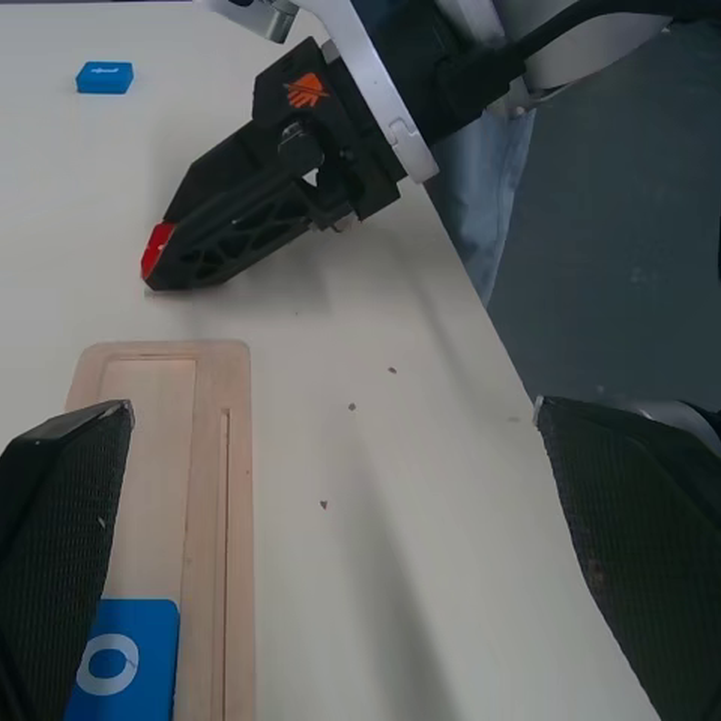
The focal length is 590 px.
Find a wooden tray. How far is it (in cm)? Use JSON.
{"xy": [184, 532], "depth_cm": 18.1}
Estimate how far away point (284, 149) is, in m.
0.203
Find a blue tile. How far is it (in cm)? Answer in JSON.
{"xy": [110, 78], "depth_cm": 41.0}
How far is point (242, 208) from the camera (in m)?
0.222
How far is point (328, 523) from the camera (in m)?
0.186
